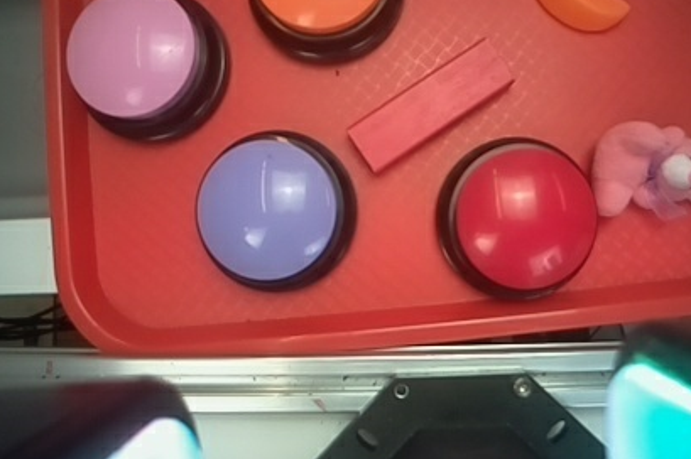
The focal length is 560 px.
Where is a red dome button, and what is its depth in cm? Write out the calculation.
Pixel: (519, 216)
Opposite edges: (440, 220), (597, 220)
Size in pixels = 597 − 440 = 157 px
True size ≈ 7.9 cm
Distance from the camera = focal length × true size ÷ size in pixels = 560 × 7.9 ÷ 157 = 28.2 cm
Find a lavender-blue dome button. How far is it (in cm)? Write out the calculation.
Pixel: (274, 206)
Opposite edges: (271, 135), (271, 289)
Size in pixels = 289 − 135 = 154 px
True size ≈ 7.7 cm
Distance from the camera = focal length × true size ÷ size in pixels = 560 × 7.7 ÷ 154 = 28.0 cm
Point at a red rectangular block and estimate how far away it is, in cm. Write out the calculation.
Pixel: (431, 103)
Opposite edges: (359, 154), (499, 61)
Size in pixels = √((499 − 359)² + (154 − 61)²) = 168 px
True size ≈ 8.9 cm
Distance from the camera = focal length × true size ÷ size in pixels = 560 × 8.9 ÷ 168 = 29.7 cm
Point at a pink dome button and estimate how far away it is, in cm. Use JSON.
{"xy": [141, 53], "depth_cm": 27.6}
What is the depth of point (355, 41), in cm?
29.2
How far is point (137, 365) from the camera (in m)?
0.288
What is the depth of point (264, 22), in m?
0.294
